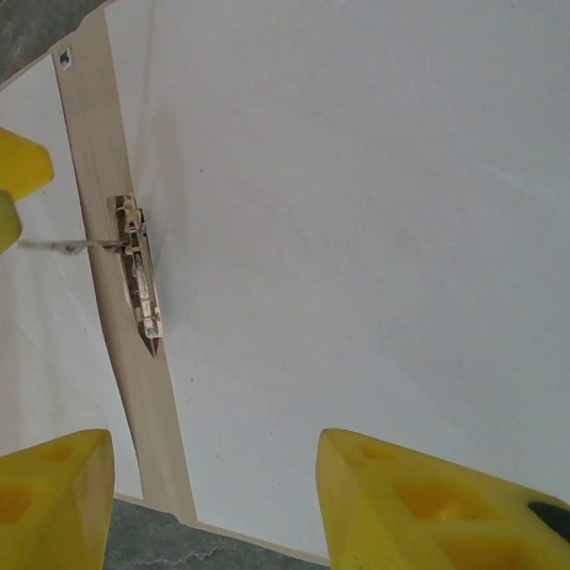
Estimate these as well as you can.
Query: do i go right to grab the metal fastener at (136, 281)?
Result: No.
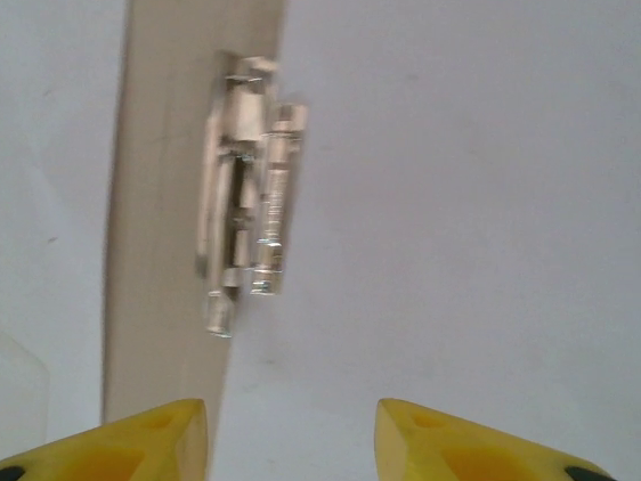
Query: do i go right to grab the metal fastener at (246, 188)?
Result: No.
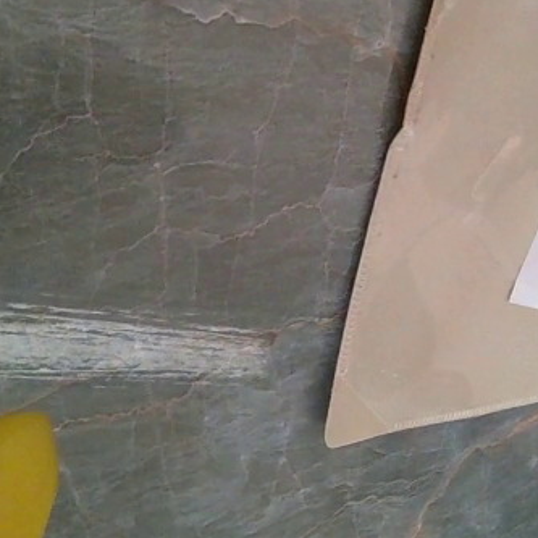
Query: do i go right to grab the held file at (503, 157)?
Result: Yes.
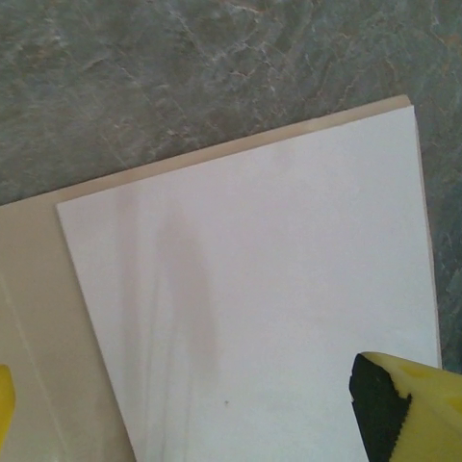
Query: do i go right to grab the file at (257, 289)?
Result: Yes.
